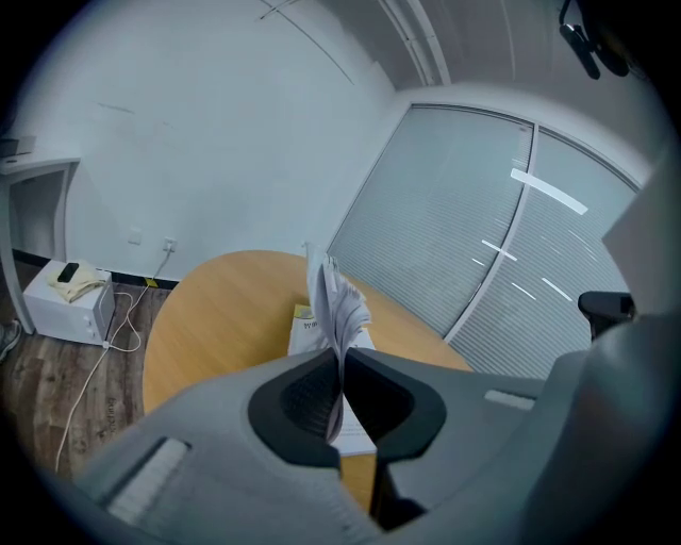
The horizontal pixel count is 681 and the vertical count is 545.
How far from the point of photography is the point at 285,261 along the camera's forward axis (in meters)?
0.58

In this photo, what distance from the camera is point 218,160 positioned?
0.75 meters

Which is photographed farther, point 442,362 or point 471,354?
point 471,354

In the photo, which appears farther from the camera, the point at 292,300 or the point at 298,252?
the point at 298,252

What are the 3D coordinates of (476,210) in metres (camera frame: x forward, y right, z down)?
(0.753, 0.821, -0.363)

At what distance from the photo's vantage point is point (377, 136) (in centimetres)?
124.2

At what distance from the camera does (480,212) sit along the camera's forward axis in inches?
29.03

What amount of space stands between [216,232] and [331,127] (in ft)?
4.01

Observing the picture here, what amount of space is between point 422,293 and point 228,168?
145.5 cm

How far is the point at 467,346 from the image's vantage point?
2.253 feet

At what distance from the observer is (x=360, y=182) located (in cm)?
127.5

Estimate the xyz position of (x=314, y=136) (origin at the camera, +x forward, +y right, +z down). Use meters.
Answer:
(1.035, -0.189, -1.050)

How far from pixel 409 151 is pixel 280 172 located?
3.369 ft

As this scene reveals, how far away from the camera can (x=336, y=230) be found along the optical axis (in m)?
1.36

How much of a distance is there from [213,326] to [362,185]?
1.41 meters

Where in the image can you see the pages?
[335, 303]

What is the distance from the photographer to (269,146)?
894 mm
